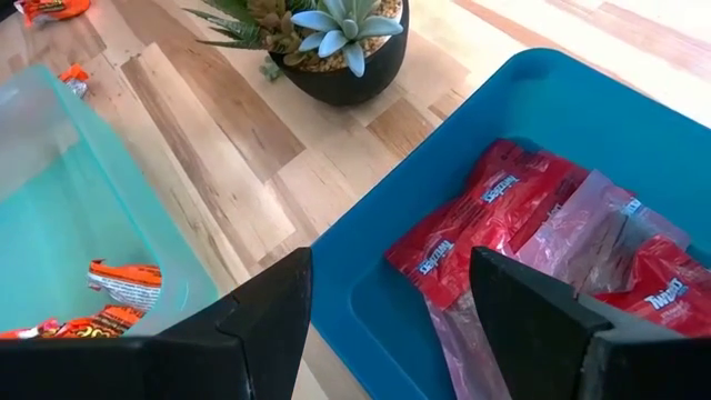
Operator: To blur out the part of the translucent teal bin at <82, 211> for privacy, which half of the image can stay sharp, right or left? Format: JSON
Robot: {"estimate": "right"}
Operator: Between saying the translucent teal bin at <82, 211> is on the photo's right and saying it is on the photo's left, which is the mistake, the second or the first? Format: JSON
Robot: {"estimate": "the first"}
